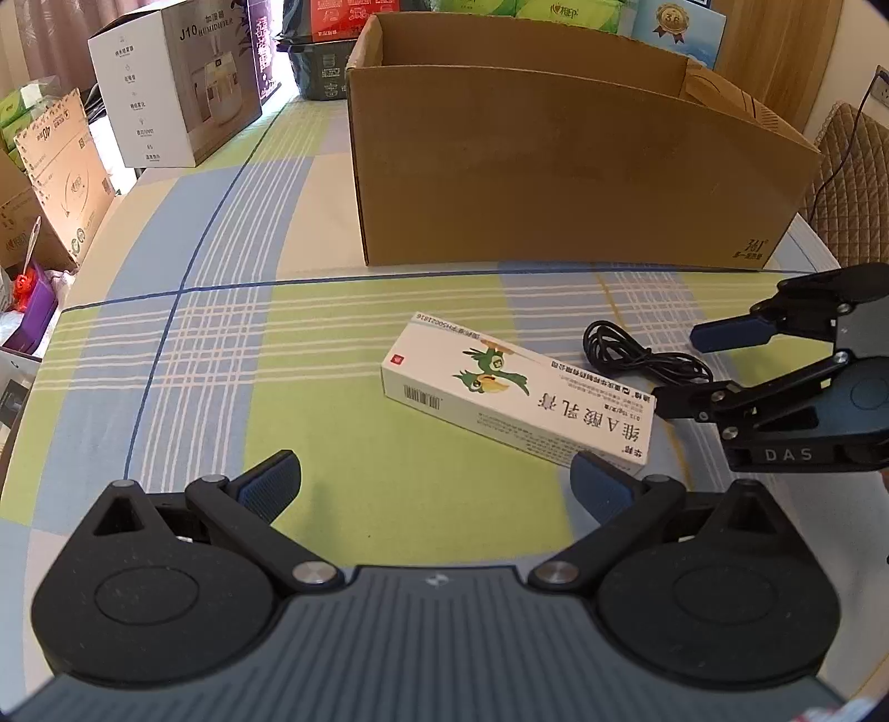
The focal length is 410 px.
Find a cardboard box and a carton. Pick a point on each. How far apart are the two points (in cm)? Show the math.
Cardboard box: at (504, 139), depth ≈ 18.6 cm
Carton: at (538, 404), depth ≈ 17.1 cm
Difference in the image plane ≈ 13.0 cm
Depth difference = 18.6 - 17.1 = 1.5 cm
Straight-line distance = √(difference in the image plane² + depth difference²) = √(13.0² + 1.5²) = 13.1 cm
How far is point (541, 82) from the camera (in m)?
0.160
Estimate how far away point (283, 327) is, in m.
0.228
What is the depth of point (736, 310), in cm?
25.2
